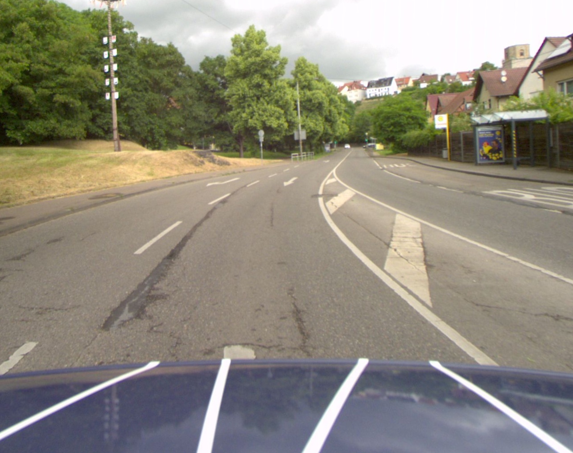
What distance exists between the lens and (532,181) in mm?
15915

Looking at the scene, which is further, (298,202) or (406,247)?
(298,202)

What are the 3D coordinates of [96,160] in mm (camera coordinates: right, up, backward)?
(-12348, 4151, -24399)

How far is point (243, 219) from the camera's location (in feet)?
32.7

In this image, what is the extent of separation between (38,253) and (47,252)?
6.2 inches

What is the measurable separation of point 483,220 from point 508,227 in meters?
0.71

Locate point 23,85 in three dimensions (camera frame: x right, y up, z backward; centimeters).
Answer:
(-2404, 1250, -3240)

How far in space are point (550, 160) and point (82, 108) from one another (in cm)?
3864

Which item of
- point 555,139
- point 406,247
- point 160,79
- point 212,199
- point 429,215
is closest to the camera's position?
point 406,247

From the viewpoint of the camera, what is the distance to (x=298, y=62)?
5922cm

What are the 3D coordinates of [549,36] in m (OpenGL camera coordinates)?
(24.93, 18.43, -40.74)

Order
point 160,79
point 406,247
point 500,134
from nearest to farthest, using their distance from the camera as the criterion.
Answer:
point 406,247 < point 500,134 < point 160,79

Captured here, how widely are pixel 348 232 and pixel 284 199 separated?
17.6 ft

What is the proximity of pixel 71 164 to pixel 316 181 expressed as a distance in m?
13.8

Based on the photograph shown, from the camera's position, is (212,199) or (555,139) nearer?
(212,199)

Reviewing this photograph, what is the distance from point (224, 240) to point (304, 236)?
1.54 meters

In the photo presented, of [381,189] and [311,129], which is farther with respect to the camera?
[311,129]

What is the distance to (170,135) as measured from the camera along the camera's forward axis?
59004 mm

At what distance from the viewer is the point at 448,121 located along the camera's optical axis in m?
30.7

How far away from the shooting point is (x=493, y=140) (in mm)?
23856

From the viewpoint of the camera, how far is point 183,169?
1003 inches

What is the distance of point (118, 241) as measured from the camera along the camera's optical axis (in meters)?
7.53

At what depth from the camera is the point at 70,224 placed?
938 centimetres
